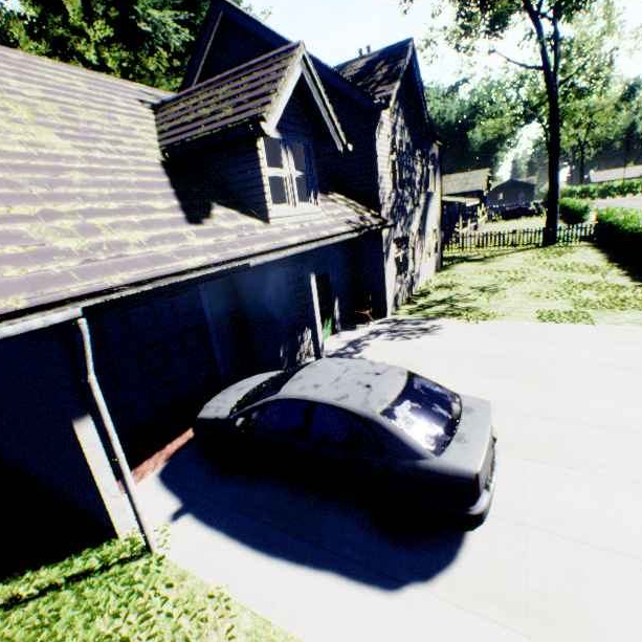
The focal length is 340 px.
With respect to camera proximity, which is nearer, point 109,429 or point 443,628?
point 443,628

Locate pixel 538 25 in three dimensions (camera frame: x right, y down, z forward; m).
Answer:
(12.47, -16.91, 19.36)

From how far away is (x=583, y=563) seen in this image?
11.8ft

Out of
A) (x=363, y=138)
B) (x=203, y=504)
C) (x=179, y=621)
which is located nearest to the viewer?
(x=179, y=621)

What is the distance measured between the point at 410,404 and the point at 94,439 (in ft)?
13.3

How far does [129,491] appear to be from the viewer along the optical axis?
160 inches

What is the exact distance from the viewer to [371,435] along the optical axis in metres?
4.08

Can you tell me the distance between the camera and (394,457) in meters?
3.92

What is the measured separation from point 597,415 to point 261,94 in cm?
816

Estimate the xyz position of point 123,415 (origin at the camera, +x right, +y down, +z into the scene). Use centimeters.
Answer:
(-393, 187, 664)

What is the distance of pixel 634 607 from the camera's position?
125 inches

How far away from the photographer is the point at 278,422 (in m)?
4.78

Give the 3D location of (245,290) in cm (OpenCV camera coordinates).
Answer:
(-197, -79, 879)

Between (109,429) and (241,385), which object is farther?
(241,385)

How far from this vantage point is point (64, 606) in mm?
3776

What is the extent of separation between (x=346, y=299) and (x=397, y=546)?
891cm

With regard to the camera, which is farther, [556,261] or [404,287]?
[556,261]

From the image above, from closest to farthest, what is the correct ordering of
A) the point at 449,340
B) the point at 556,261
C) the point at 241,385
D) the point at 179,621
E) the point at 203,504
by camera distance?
the point at 179,621 → the point at 203,504 → the point at 241,385 → the point at 449,340 → the point at 556,261

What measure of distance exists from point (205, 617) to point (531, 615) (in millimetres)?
3282

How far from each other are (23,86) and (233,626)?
8999 millimetres

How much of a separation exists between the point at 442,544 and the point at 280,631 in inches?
79.9

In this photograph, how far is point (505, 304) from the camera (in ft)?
40.6

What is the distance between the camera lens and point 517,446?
5372 millimetres
